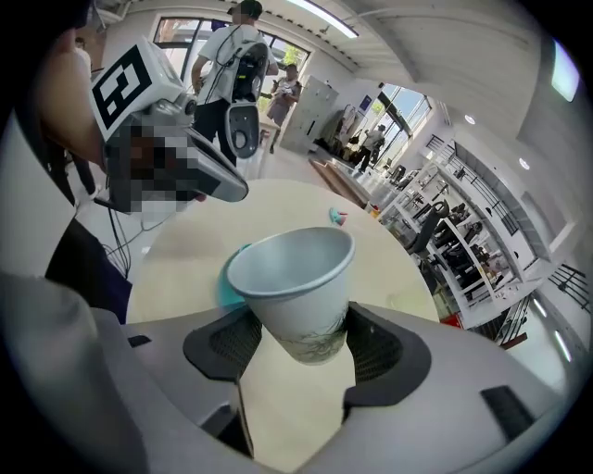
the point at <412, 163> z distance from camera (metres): 5.40
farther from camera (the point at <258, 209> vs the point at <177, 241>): point at <258, 209>
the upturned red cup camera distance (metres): no upturned red cup in this image
